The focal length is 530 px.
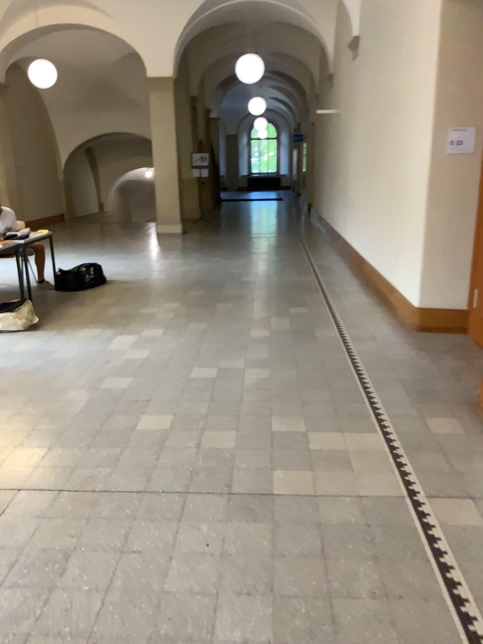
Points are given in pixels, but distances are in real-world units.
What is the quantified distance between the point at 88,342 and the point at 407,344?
2.70m

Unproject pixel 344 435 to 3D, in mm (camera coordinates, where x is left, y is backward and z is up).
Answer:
(-584, -2984, -675)

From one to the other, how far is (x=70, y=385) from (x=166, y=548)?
6.17 feet

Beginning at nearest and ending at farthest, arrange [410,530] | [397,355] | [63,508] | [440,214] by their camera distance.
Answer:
[410,530] < [63,508] < [397,355] < [440,214]

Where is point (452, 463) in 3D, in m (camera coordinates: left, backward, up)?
(-1.08, -2.70, -0.75)

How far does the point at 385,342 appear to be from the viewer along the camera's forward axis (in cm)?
445

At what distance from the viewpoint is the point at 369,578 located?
1.96 m

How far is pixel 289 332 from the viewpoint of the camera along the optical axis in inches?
187

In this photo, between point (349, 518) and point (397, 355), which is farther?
point (397, 355)

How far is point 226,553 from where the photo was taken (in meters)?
2.09

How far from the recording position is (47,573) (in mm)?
1994

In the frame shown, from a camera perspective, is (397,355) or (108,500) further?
(397,355)

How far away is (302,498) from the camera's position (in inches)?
95.9

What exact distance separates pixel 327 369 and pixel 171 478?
168cm

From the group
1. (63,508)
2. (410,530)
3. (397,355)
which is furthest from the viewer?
(397,355)

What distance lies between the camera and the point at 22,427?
3.11 meters

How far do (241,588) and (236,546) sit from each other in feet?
0.74

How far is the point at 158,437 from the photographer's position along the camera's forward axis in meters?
2.99

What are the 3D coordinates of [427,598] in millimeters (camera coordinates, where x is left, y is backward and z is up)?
(-654, -1858, -991)

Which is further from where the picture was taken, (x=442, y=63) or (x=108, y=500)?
(x=442, y=63)

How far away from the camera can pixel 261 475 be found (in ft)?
8.59

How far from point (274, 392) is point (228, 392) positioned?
304mm

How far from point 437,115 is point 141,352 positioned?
310cm
